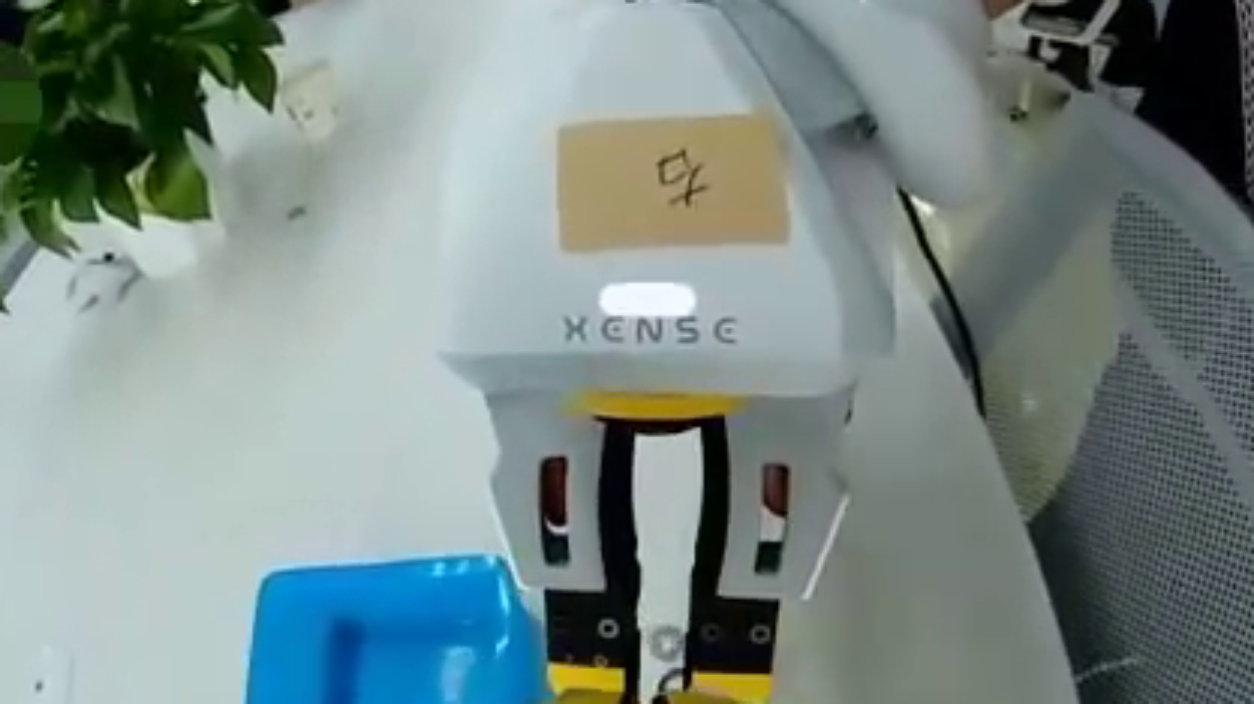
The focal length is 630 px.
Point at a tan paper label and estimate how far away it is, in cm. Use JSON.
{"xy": [669, 179], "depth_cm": 6.6}
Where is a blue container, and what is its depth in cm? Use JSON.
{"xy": [389, 666], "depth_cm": 25.9}
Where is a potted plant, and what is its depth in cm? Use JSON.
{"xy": [160, 13], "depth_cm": 31.9}
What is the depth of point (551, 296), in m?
0.068
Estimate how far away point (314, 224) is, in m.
0.496
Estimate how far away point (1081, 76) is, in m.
1.596
